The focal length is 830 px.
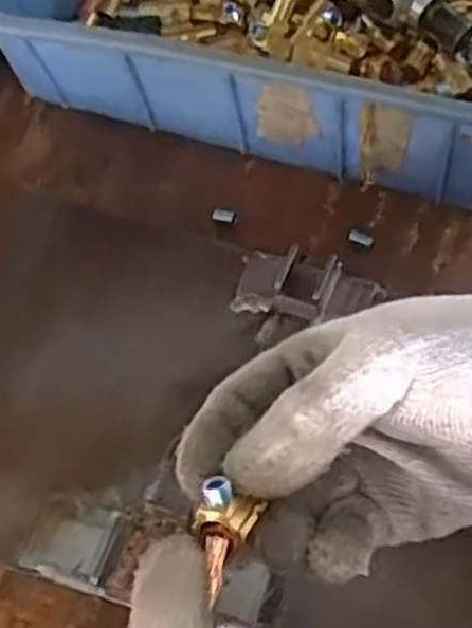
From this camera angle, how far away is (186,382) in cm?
39.4

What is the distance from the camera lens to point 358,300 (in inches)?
15.65

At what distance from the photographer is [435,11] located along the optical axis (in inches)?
17.13

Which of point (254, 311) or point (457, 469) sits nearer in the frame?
point (457, 469)

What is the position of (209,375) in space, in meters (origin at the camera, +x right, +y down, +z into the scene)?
(-0.012, 0.029, 0.394)

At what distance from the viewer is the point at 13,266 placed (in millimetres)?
439

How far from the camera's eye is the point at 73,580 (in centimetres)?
35.1

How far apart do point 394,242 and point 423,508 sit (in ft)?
0.559

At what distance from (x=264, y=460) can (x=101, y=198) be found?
0.238 metres

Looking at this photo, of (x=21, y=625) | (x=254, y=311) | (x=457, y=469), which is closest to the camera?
(x=457, y=469)

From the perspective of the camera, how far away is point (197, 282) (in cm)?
41.8

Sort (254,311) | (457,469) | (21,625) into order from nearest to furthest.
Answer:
(457,469) < (21,625) < (254,311)

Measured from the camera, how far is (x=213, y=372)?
394 millimetres

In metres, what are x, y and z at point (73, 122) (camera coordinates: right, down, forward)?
(-0.091, -0.110, 0.492)

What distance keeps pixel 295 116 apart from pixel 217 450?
0.205m

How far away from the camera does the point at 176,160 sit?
469 millimetres

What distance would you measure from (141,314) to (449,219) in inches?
6.69

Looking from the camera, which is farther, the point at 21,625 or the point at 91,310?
the point at 91,310

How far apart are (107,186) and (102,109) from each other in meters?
0.051

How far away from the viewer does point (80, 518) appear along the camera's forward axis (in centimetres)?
36.3

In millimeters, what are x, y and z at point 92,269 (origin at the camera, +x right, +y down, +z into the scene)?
(-70, -23, 430)

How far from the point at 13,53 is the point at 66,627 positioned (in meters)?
0.296
